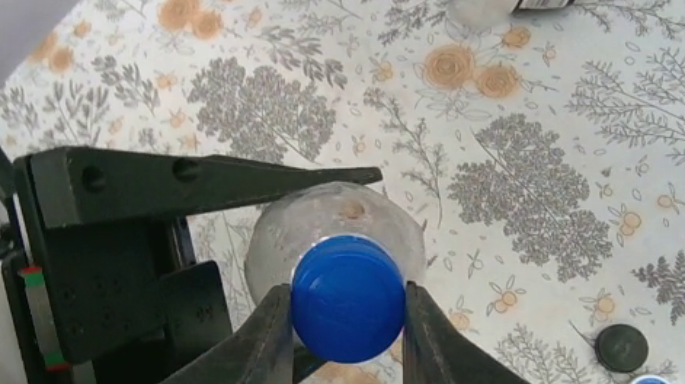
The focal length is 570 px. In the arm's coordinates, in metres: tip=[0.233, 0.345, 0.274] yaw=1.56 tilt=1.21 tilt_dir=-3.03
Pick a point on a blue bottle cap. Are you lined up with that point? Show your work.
Blue bottle cap: pixel (348, 285)
Spot straight below the gripper: (351, 300)
Offset right in the picture ~ 0.002 m
Offset up in the picture ~ 0.002 m
Picture right, in the arm's axes = (cos(yaw), sin(yaw)) = (cos(1.56), sin(1.56)) = (0.011, 1.000)
Picture up, in the arm's axes = (-sin(yaw), cos(yaw)) = (-1.000, 0.011)
Move = offset right * picture right + offset up * picture up = 0.002 * (0.011, 1.000) + 0.002 * (-1.000, 0.011) = (-0.002, 0.002) m
Goal = tip + move = (0.233, 0.345) + (-0.002, 0.002) = (0.231, 0.347) m
Length of the move = sqrt((-0.002)**2 + 0.002**2) = 0.003 m
Lined up (within 0.02 m)? 0.003 < 0.02, so yes
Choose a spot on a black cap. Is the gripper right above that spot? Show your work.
Black cap: pixel (623, 351)
Spot straight below the gripper: (351, 300)
Offset right in the picture ~ 0.092 m
Offset up in the picture ~ 0.008 m (as if seen from straight overhead; perspective puts the point's pixel below the landing spot)
Picture right, in the arm's axes = (cos(yaw), sin(yaw)) = (cos(1.56), sin(1.56)) = (0.011, 1.000)
Picture up, in the arm's axes = (-sin(yaw), cos(yaw)) = (-1.000, 0.011)
Move = offset right * picture right + offset up * picture up = 0.092 * (0.011, 1.000) + 0.008 * (-1.000, 0.011) = (-0.007, 0.092) m
Goal = tip + move = (0.233, 0.345) + (-0.007, 0.092) = (0.226, 0.437) m
Length of the move = sqrt((-0.007)**2 + 0.092**2) = 0.092 m
Lined up (within 0.02 m)? 0.092 >= 0.02, so no
